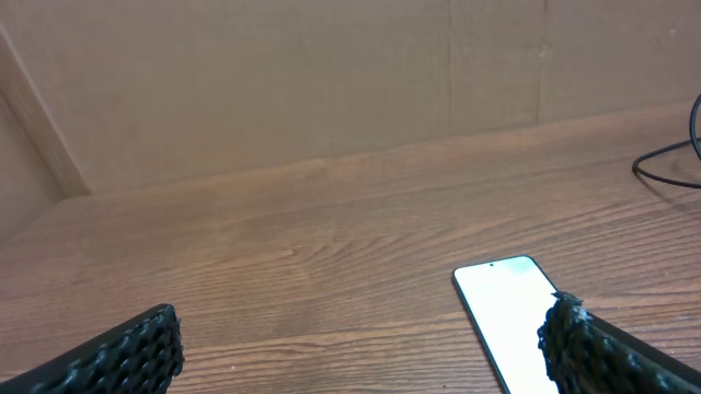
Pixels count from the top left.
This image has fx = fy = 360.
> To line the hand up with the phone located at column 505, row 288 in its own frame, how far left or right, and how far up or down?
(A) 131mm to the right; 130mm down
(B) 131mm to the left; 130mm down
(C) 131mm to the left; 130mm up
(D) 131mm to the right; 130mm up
A
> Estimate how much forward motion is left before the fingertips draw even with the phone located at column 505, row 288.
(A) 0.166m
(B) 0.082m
A
